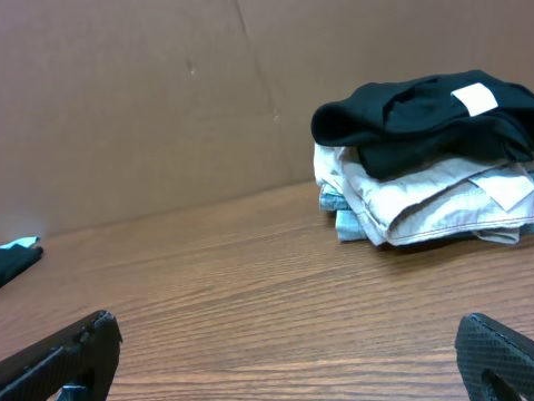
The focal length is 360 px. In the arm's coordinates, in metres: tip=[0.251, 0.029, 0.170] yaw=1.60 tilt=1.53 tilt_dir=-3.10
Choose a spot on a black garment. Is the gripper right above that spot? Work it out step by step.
Black garment: at (407, 124)
Where the gripper would land: below the image
Offset right in the image: about 0.103 m
Offset up in the image: about 0.268 m
Image right, in the arm's axes = (cos(yaw), sin(yaw)) = (cos(1.60), sin(1.60)) = (-0.029, 1.000)
Image up, in the arm's axes = (-sin(yaw), cos(yaw)) = (-1.000, -0.029)
Move = offset right * image right + offset up * image up = 0.103 * (-0.029, 1.000) + 0.268 * (-1.000, -0.029) = (-0.271, 0.095) m
New position = tip + move = (0.251, 0.029) + (-0.271, 0.095) = (-0.020, 0.124) m
Length of the move = sqrt((-0.271)^2 + 0.095^2) = 0.287 m
Lined up (within 0.02 m)? 0.287 >= 0.02, so no
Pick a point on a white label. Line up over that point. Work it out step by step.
White label: at (474, 95)
Where the gripper would land: below the image
Offset right in the image: about 0.168 m
Offset up in the image: about 0.273 m
Image right, in the arm's axes = (cos(yaw), sin(yaw)) = (cos(1.60), sin(1.60)) = (-0.029, 1.000)
Image up, in the arm's axes = (-sin(yaw), cos(yaw)) = (-1.000, -0.029)
Move = offset right * image right + offset up * image up = 0.168 * (-0.029, 1.000) + 0.273 * (-1.000, -0.029) = (-0.278, 0.160) m
New position = tip + move = (0.251, 0.029) + (-0.278, 0.160) = (-0.027, 0.189) m
Length of the move = sqrt((-0.278)^2 + 0.160^2) = 0.321 m
Lined up before the move (within 0.02 m)? 0.321 >= 0.02, so no
